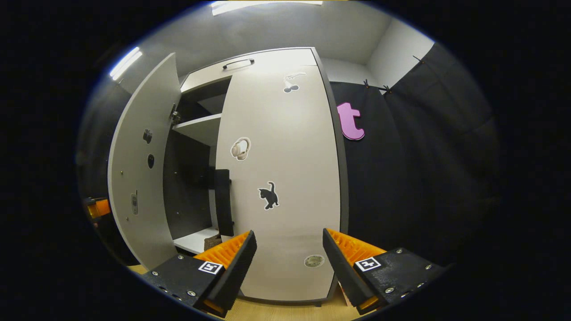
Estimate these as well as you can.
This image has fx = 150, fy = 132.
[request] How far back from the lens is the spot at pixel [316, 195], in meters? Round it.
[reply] Maybe 0.28 m.
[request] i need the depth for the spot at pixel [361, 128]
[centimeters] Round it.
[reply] The camera is 82 cm from the spot at pixel [361, 128].
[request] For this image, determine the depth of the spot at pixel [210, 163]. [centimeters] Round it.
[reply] 64 cm from the camera.
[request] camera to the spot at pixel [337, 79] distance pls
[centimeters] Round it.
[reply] About 135 cm from the camera.
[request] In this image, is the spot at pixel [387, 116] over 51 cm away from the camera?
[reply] yep
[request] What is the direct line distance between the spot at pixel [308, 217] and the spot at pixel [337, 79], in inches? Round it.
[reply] Estimated: 69 in.
